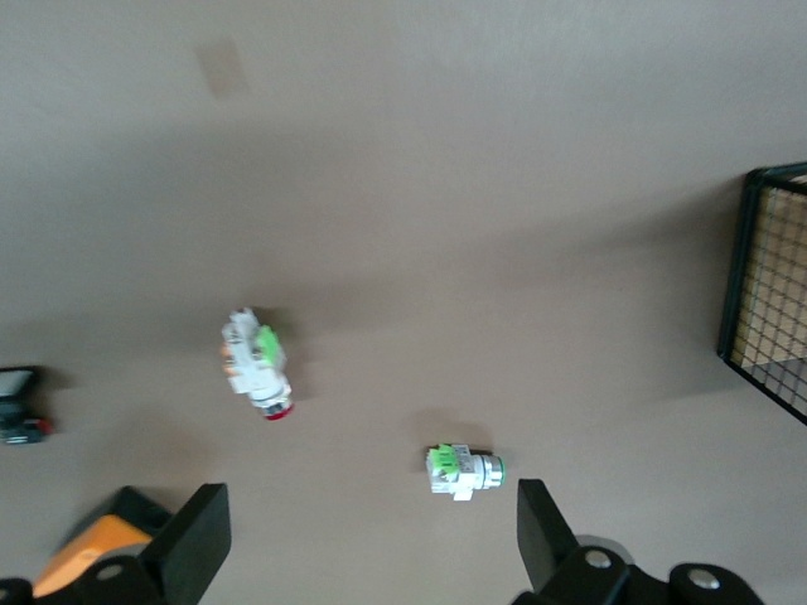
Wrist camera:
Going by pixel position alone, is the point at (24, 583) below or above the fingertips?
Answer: below
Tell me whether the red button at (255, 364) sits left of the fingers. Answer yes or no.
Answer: yes
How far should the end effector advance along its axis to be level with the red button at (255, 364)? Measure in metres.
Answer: 0.173 metres
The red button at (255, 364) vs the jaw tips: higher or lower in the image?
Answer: higher
